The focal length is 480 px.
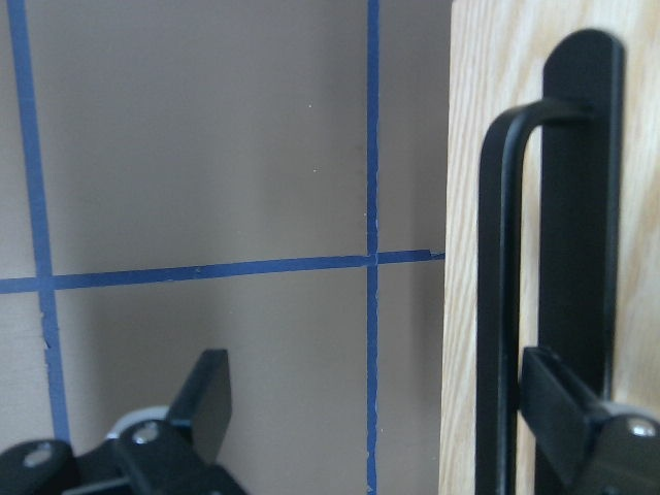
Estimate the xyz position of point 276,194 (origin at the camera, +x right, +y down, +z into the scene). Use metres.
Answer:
(-0.045, -0.038, 0.356)

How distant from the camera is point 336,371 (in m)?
0.391

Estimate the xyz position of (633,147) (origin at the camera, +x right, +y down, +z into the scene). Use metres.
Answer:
(0.096, -0.032, 0.157)

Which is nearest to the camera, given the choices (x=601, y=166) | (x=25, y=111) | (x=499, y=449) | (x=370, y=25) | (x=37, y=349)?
(x=499, y=449)

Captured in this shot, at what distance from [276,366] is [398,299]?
112 mm

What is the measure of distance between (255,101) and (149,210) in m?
0.106

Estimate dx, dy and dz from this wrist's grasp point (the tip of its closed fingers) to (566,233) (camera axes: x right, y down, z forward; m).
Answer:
(0.073, -0.043, 0.019)

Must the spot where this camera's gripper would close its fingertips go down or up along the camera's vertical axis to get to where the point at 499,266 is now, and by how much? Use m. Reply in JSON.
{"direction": "up", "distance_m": 0.033}

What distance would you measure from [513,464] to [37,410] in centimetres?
32.0

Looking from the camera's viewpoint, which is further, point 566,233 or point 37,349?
point 37,349

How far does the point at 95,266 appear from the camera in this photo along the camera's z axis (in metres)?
0.325

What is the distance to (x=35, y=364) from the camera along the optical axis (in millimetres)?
322

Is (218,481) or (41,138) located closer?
(218,481)

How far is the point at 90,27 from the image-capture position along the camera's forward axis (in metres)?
0.304

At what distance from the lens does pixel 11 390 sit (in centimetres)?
32.0

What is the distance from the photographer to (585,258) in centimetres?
17.1

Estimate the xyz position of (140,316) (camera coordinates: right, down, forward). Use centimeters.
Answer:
(-13.9, 4.9, 33.8)

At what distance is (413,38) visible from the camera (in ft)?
1.219

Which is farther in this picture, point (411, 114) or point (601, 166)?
point (411, 114)

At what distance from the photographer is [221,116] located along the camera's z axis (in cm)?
33.6

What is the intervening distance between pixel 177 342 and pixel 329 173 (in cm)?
16.7

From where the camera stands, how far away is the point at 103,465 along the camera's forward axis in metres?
0.098

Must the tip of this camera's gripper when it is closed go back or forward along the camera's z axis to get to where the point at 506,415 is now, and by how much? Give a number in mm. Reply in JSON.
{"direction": "back", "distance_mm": 20}

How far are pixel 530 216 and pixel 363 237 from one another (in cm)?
19.5

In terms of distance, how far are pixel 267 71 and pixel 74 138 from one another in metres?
0.135

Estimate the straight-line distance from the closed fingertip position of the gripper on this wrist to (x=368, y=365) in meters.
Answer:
0.248

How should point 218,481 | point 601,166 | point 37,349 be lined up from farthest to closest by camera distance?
1. point 37,349
2. point 601,166
3. point 218,481
